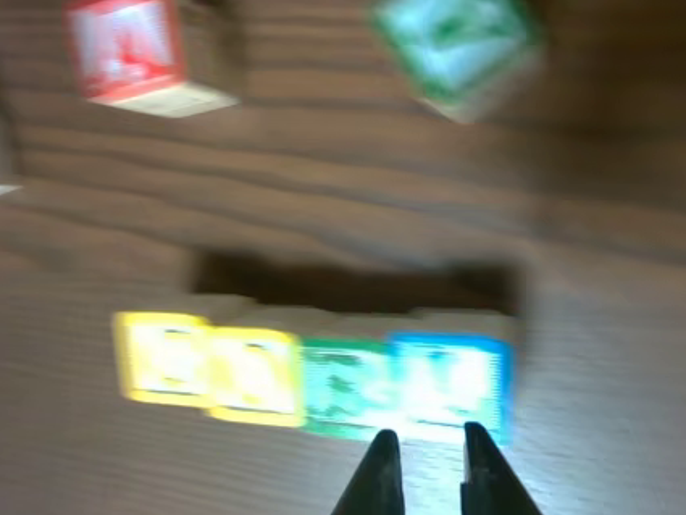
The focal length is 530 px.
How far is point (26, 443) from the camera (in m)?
0.227
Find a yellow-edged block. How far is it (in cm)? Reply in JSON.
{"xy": [158, 338], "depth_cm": 16.4}
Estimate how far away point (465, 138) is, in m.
0.161
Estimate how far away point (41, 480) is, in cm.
22.9
